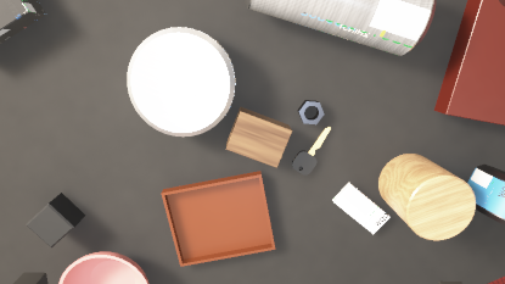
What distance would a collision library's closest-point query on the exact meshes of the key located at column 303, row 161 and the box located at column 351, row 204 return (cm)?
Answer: 3 cm
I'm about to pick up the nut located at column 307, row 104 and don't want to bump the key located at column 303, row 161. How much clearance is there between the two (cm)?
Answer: 1 cm
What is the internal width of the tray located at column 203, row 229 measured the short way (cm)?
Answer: 7 cm
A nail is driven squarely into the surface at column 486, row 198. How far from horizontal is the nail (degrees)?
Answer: 19°
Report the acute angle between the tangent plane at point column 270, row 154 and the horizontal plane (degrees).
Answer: 0°
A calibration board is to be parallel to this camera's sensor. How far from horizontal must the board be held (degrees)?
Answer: 13°
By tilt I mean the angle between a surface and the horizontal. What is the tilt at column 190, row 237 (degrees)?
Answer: 0°
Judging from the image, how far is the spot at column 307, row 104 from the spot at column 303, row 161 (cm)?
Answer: 5 cm
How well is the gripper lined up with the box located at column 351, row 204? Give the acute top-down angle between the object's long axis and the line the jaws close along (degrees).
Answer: 38°
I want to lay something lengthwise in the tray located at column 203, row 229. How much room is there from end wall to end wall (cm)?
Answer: 9 cm
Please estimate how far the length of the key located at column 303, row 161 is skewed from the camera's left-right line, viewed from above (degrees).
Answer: 56°
